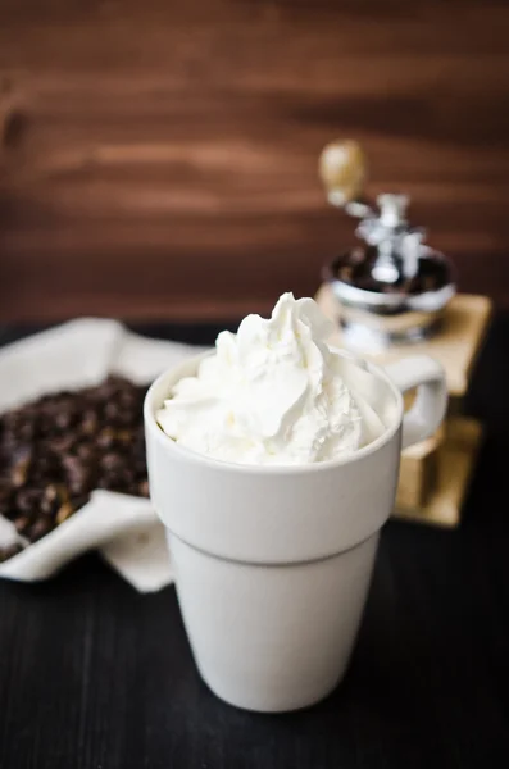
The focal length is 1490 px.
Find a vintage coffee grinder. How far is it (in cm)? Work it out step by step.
Pixel: (405, 322)
Edge pixels: (348, 141), (459, 518)
Apparent size = sqrt((459 - 348)^2 + (518 - 141)^2) = 393 px
Physical size ≈ 18.6 cm
Distance from the camera = focal length * physical size / apparent size = 1490 * 18.6 / 393 = 70.5 cm
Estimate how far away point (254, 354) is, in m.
0.526
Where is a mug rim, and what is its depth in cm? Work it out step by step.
Pixel: (269, 467)
Edge pixels: (146, 428), (400, 426)
Apparent size = sqrt((400 - 146)^2 + (428 - 426)^2) = 254 px
Physical size ≈ 8.6 cm
Distance from the camera = focal length * physical size / apparent size = 1490 * 8.6 / 254 = 50.4 cm
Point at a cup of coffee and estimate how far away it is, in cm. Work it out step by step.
Pixel: (283, 527)
Edge pixels: (226, 700), (337, 354)
Apparent size = sqrt((337 - 226)^2 + (700 - 354)^2) = 363 px
Physical size ≈ 12.8 cm
Distance from the camera = focal length * physical size / apparent size = 1490 * 12.8 / 363 = 52.5 cm
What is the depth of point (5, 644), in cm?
59.6
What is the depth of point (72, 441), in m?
0.679
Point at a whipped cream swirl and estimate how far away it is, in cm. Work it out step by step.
Pixel: (272, 394)
Edge pixels: (159, 412), (346, 386)
Apparent size = sqrt((346 - 159)^2 + (412 - 386)^2) = 189 px
Physical size ≈ 6.6 cm
Distance from the camera = focal length * physical size / apparent size = 1490 * 6.6 / 189 = 52.0 cm
